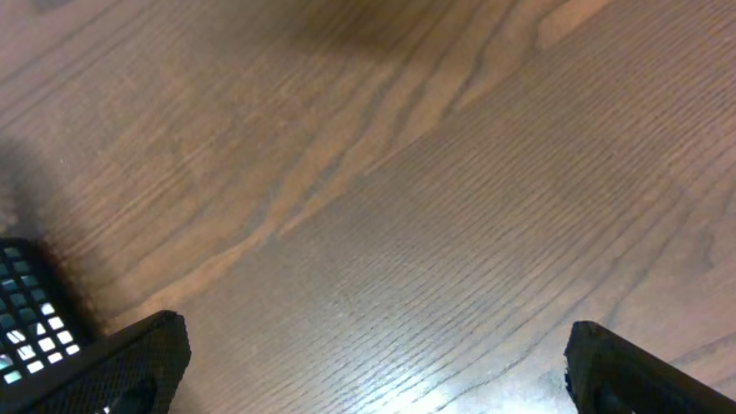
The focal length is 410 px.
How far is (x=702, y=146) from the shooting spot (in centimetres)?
25.6

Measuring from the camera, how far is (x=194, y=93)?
0.979 feet

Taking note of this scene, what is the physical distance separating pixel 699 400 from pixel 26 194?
40.9 cm

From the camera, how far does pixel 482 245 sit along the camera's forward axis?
276 mm

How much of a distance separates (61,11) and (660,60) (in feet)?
1.417

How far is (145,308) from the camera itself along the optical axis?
0.309 m

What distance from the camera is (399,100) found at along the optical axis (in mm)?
280

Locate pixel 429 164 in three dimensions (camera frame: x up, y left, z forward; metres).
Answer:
(0.029, -0.043, 0.279)

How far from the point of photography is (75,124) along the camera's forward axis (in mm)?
311

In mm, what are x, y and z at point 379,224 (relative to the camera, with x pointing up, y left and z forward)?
(-12, -9, 284)

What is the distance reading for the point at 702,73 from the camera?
0.255 meters

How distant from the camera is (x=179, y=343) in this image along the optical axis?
0.097m

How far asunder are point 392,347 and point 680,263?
198 mm

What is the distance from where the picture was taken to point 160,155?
0.303m

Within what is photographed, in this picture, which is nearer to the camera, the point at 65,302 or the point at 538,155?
the point at 538,155

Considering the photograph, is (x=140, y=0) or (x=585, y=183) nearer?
(x=585, y=183)

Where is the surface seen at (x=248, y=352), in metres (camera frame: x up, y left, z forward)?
(-0.106, 0.087, 0.299)

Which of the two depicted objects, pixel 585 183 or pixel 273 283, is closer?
pixel 585 183

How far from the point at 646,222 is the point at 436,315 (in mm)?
152

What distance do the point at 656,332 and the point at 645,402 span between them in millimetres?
245

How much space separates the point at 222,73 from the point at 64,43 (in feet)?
0.428
